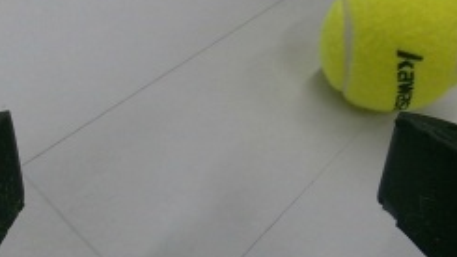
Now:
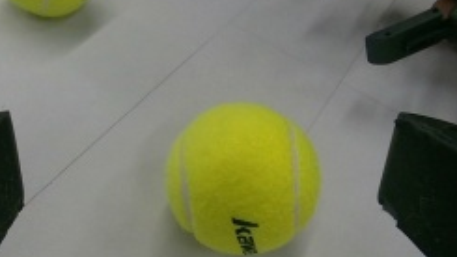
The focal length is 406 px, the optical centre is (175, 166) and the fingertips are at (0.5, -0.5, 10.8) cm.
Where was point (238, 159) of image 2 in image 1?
out of view
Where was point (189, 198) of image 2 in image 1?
[353, 37]
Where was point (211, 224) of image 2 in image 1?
[374, 59]
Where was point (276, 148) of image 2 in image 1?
out of view
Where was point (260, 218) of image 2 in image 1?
[426, 50]
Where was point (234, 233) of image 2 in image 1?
[395, 68]
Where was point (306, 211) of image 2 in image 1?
out of view
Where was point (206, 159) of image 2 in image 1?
out of view
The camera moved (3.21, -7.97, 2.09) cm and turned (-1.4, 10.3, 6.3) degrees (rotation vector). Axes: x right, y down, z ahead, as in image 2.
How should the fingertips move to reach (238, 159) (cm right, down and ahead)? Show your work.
Match in image 1: out of view, so can't triangulate
Estimated depth: about 15.2 cm
Right of the camera = (x - centre x) * depth / focal length = (238 - 175) * 15.2 / 406 = 2.4 cm
Down from the camera = (y - centre y) * depth / focal length = (159 - 166) * 15.2 / 406 = -0.3 cm
Offset = (right, down, depth) - fingertips = (2.4, -0.3, 15.2) - (0.5, -0.5, 10.8) = (1.9, 0.2, 4.4) cm
Between the fingers? no
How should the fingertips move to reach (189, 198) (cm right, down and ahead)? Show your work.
Match in image 1: (353, 37)
Lens distortion: small
Corrected for the turn = (353, 37) rotated by (1.4, -10.3, -6.3) degrees = (258, 20)
Parallax in y = 20 - 198 = -178 px
Pixels from centre = 20 - 166 = -146 px
Depth = (focal length * move down - pixels from centre * move ahead) / parallax = (406 * (-7.97) - (-146) * 2.09) / (-178) = (-3235.82 - (-305.14)) / (-178) = -2930.68 / (-178) = 16.5 cm
Right of the camera = (x - centre x) * depth / focal length = (189 - 175) * 16.5 / 406 = 0.6 cm
Down from the camera = (y - centre y) * depth / focal length = (198 - 166) * 16.5 / 406 = 1.3 cm
Offset = (right, down, depth) - fingertips = (0.6, 1.3, 16.5) - (0.5, -0.5, 10.8) = (0.1, 1.8, 5.7) cm
Between the fingers? no
